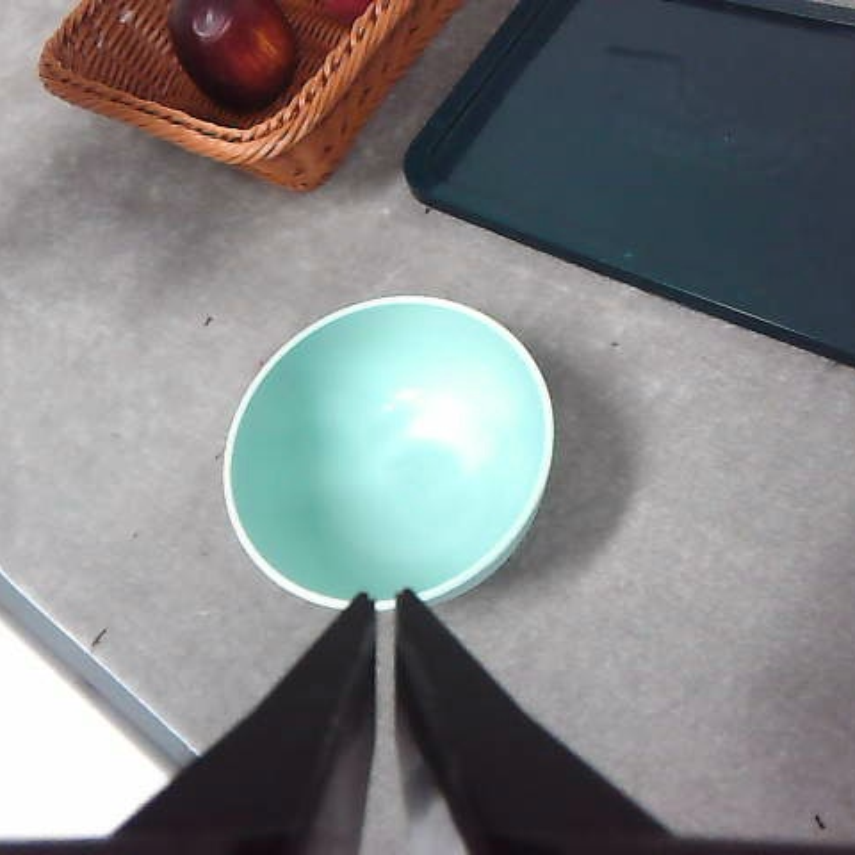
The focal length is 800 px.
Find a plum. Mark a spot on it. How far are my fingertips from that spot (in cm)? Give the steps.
Where the fingertips would meet: pixel (387, 617), depth: about 12.3 cm
Plum: pixel (230, 45), depth: about 40.7 cm
Forward = object depth - fingertip depth = 40.7 - 12.3 = 28.4 cm
Right of the fingertips: about -7.7 cm
Down from the fingertips: about -22.1 cm
Total distance = sqrt(forward^2 + right^2 + down^2) = sqrt(28.4^2 + (-7.7)^2 + (-22.1)^2) = 36.8 cm
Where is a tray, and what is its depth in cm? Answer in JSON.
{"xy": [706, 162], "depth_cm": 35.1}
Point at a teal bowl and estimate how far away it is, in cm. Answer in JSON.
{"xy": [389, 449], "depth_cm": 34.1}
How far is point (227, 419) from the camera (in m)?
0.376
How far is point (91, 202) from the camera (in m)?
0.473
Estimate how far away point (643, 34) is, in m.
0.394
